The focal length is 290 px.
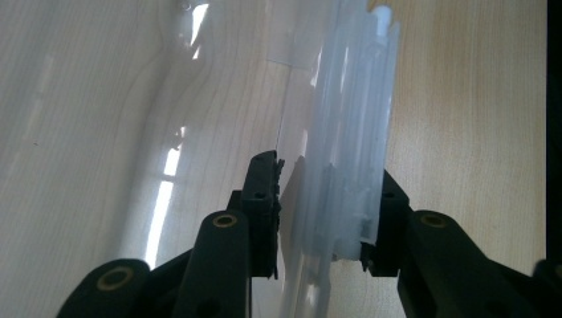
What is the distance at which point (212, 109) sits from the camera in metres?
0.158

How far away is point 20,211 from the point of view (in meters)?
0.137

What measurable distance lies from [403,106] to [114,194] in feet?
0.554

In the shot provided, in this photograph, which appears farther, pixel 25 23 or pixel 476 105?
pixel 476 105

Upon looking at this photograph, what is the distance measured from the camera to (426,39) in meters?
0.183

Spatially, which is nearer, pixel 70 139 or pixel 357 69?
pixel 357 69

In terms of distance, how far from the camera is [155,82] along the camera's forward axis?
15.5 cm

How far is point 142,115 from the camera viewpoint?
0.152 m

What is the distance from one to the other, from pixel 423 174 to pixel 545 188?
0.082m

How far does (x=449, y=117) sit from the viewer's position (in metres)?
0.177

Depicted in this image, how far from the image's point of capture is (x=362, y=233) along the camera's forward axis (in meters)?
0.072

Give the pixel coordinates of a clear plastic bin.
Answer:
(351, 133)

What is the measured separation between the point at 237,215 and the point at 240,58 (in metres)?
0.117

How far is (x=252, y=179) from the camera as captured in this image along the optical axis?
0.084 metres

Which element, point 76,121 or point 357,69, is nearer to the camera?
point 357,69

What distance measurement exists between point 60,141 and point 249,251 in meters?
0.134

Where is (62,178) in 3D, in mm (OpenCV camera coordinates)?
(-108, 10, 142)

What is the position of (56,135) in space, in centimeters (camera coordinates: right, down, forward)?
(-11.3, -1.2, 14.4)
